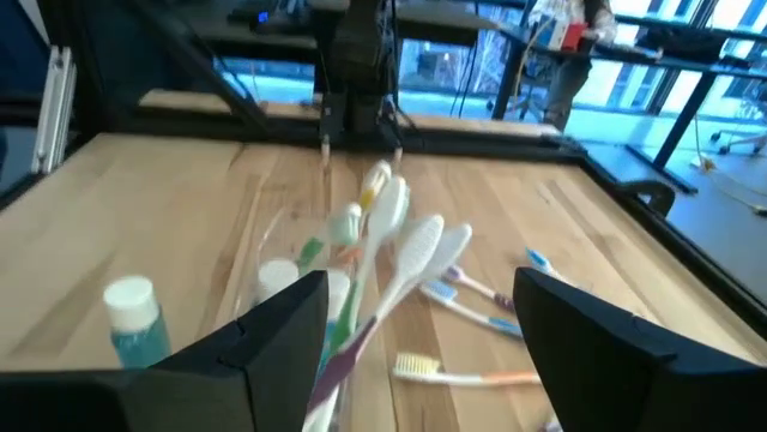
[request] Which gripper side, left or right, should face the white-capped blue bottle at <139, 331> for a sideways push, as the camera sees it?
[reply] Left
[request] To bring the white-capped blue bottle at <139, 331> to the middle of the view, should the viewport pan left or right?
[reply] Left
